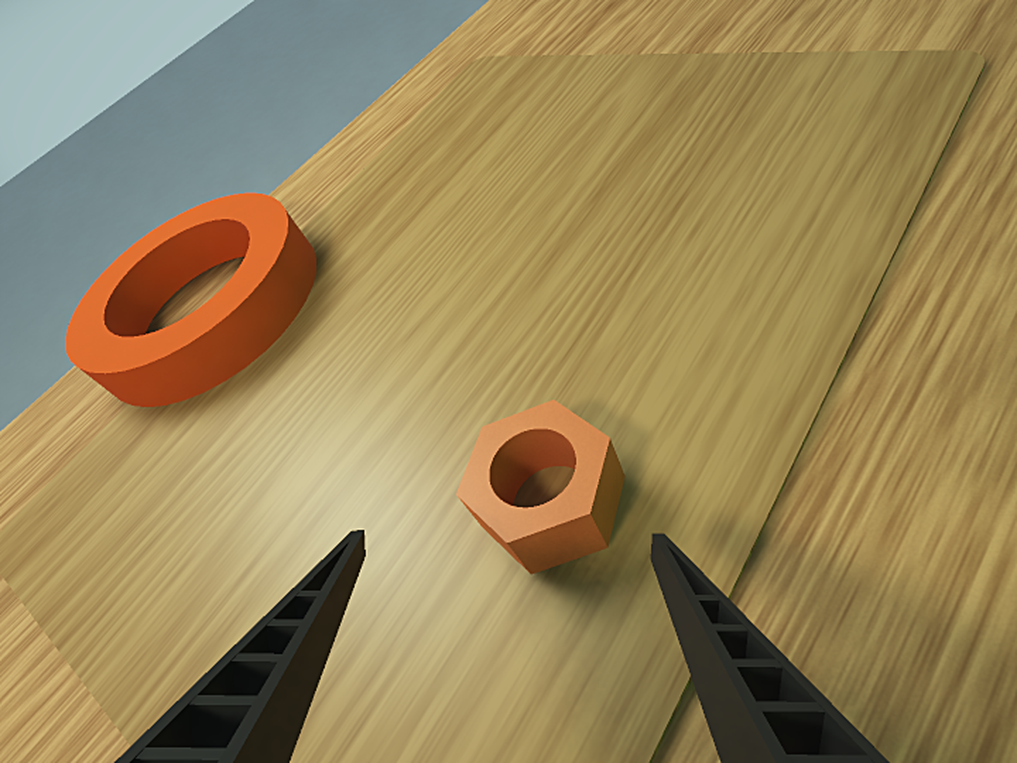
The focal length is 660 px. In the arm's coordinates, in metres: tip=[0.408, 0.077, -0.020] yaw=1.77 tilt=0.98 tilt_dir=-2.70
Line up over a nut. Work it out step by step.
Nut: pixel (528, 454)
Spot straight below the gripper: (554, 605)
Error right in the image ≈ -0.004 m
Error up in the image ≈ 0.042 m
Image right, in the arm's axes = (cos(yaw), sin(yaw)) = (cos(1.77), sin(1.77)) = (-0.198, 0.980)
Image up, in the arm's axes = (-sin(yaw), cos(yaw)) = (-0.980, -0.198)
Move = error right × image right + error up × image up = -0.004 × (-0.198, 0.980) + 0.042 × (-0.980, -0.198) = (-0.040, -0.012) m
New position = tip + move = (0.408, 0.077) + (-0.040, -0.012) = (0.368, 0.065) m
Distance to move = √((-0.040)² + (-0.012)²) = 0.042 m
Already lined up (within 0.02 m)? 0.042 ≥ 0.02, so no
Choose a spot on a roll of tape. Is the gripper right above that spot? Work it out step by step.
Roll of tape: pixel (211, 329)
Spot straight below the gripper: (554, 605)
Error right in the image ≈ -0.132 m
Error up in the image ≈ 0.119 m
Image right, in the arm's axes = (cos(yaw), sin(yaw)) = (cos(1.77), sin(1.77)) = (-0.198, 0.980)
Image up, in the arm's axes = (-sin(yaw), cos(yaw)) = (-0.980, -0.198)
Move = error right × image right + error up × image up = -0.132 × (-0.198, 0.980) + 0.119 × (-0.980, -0.198) = (-0.090, -0.153) m
New position = tip + move = (0.408, 0.077) + (-0.090, -0.153) = (0.318, -0.076) m
Distance to move = √((-0.090)² + (-0.153)²) = 0.178 m
Lined up (within 0.02 m)? 0.178 ≥ 0.02, so no
